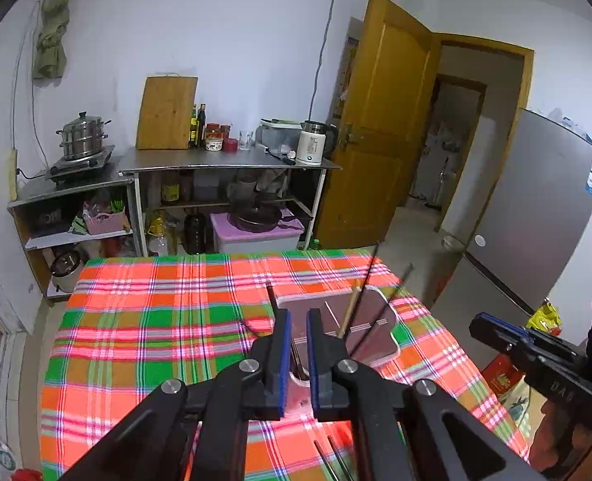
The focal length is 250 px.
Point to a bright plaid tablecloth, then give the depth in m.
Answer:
[160,333], 0.342 m

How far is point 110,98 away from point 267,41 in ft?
3.33

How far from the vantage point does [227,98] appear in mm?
1349

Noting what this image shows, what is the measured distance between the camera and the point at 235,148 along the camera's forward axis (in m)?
1.43

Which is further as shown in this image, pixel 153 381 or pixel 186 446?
pixel 153 381

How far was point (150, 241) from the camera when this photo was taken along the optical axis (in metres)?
1.28

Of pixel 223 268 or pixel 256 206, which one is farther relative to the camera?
pixel 256 206

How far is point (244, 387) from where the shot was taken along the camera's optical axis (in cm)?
7.0

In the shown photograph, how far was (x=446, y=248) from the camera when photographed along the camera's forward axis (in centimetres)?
250.1

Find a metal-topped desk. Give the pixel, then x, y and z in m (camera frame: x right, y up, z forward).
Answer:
(226, 163), at (-0.337, 0.377, 1.164)

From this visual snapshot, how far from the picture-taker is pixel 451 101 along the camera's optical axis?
2657 mm

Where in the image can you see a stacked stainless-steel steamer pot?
(83, 135)

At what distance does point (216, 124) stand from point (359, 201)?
1.14 meters

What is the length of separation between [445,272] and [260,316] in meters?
2.23

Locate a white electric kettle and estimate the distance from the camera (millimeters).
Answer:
[313, 142], 1288 millimeters

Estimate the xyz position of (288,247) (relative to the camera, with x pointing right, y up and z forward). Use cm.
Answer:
(-4.8, -4.6, 156.7)

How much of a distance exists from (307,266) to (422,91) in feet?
5.92

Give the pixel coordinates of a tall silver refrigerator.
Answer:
(539, 218)

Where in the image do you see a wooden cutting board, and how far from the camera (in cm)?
(165,113), 118.2 cm

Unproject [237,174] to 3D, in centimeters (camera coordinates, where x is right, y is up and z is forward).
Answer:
(-37.4, 42.9, 156.7)

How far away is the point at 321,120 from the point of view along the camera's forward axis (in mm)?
1726

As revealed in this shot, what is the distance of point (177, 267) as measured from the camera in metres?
0.50

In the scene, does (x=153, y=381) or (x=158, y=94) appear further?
(x=158, y=94)
